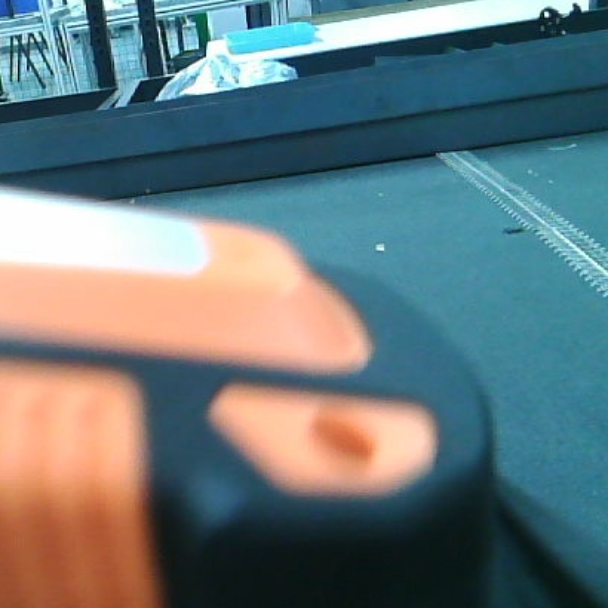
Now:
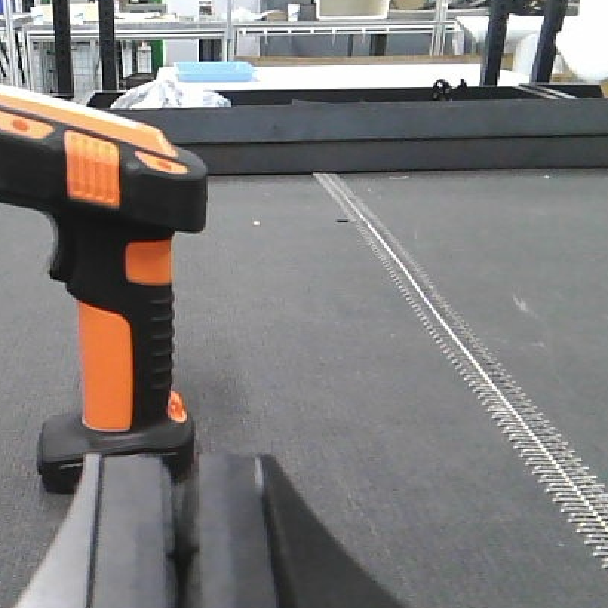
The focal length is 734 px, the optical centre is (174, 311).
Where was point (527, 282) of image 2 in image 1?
out of view
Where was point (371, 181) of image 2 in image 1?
[526, 157]
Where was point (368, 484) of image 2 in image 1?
out of view
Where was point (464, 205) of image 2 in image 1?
out of view
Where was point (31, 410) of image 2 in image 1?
out of view
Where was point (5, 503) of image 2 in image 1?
out of view
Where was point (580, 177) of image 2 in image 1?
out of view
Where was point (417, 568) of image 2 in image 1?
out of view
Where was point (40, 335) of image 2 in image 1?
hidden
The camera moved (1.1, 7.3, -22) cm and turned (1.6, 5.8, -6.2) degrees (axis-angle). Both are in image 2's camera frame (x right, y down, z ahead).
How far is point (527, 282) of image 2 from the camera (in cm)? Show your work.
In image 1: out of view, so can't triangulate
Depth ≈ 59.2 cm
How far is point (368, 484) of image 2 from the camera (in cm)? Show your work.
In image 1: out of view, so can't triangulate
Depth ≈ 36.3 cm
